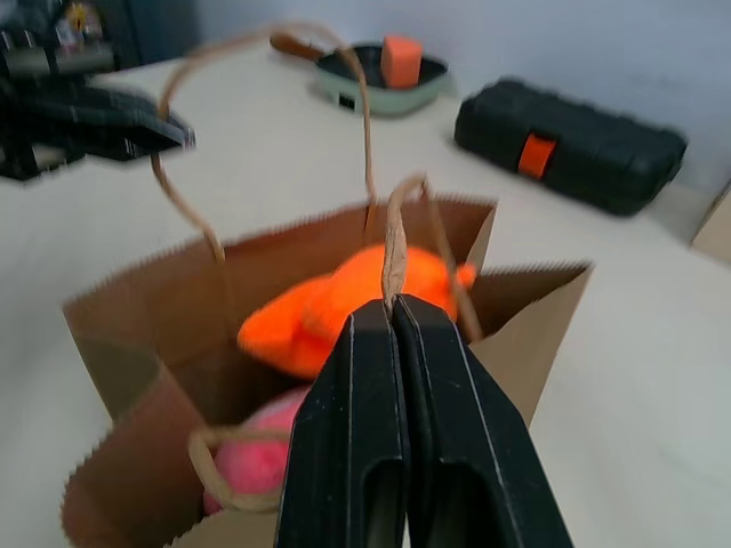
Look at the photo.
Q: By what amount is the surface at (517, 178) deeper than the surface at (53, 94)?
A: 391 millimetres.
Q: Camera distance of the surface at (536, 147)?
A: 542 millimetres.
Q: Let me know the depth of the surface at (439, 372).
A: 67 millimetres.
